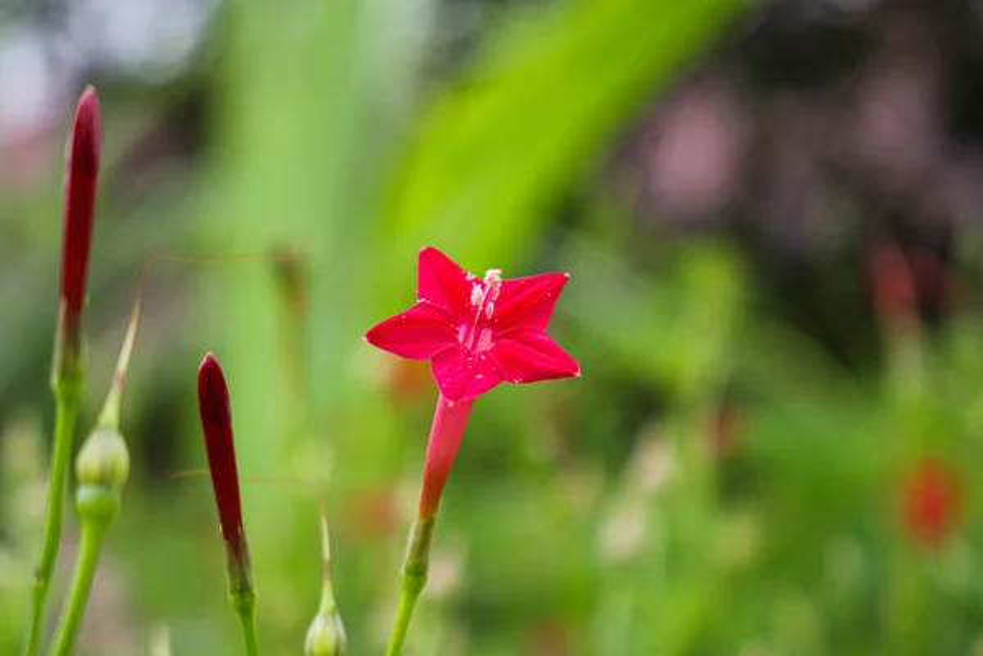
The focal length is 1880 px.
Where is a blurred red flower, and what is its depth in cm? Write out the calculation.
Location: (931, 502)
Endpoints: (928, 545), (936, 460)
Size in the image = √((936 - 928)² + (545 - 460)²) = 85 px
Actual size ≈ 1.6 cm
Distance = focal length · actual size / size in the image = 1880 · 1.6 / 85 = 35.4 cm
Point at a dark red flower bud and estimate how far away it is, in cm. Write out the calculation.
Location: (81, 200)
Endpoints: (71, 323), (89, 87)
Size in the image = √((89 - 71)² + (323 - 87)²) = 237 px
Actual size ≈ 2.5 cm
Distance = focal length · actual size / size in the image = 1880 · 2.5 / 237 = 19.8 cm
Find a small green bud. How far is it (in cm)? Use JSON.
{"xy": [104, 460], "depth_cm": 18.4}
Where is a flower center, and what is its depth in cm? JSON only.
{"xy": [482, 314], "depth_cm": 19.4}
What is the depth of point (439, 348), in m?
0.19
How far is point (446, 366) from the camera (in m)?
0.19
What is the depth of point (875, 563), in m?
0.49
